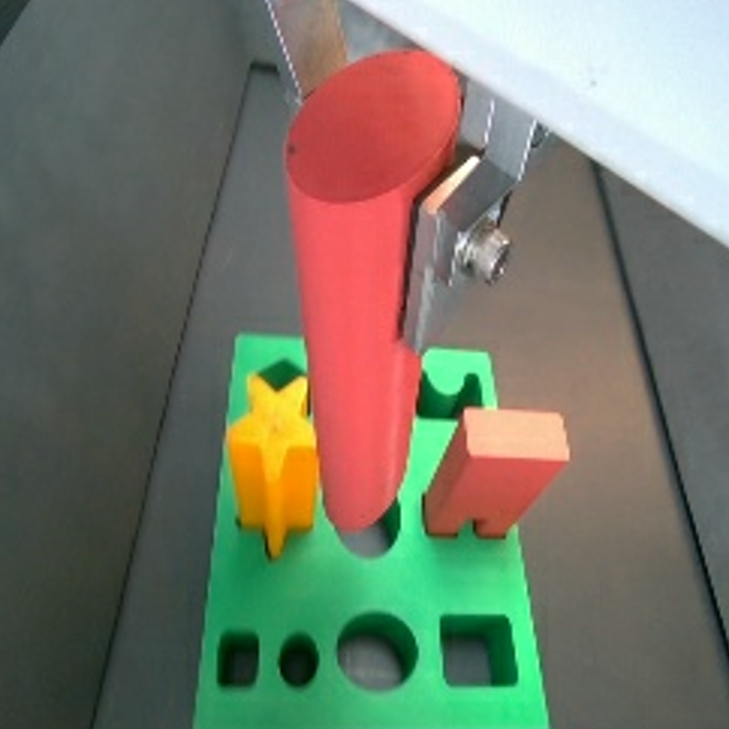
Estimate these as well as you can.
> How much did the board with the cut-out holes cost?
The photo can't tell us what the board cost.
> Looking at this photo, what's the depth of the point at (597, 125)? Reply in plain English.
Looks like 0.073 metres.
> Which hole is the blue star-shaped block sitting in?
There is no blue star-shaped block; the star-shaped one is yellow-orange.
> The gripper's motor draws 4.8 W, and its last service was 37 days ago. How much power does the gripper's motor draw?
4.8 W
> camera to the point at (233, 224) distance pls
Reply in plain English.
Around 0.534 metres.
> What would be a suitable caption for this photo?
A gripper holds a cylinder above a shape-sorting board.
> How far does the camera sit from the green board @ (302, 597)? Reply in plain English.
0.324 metres or so.
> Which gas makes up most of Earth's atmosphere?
Nitrogen
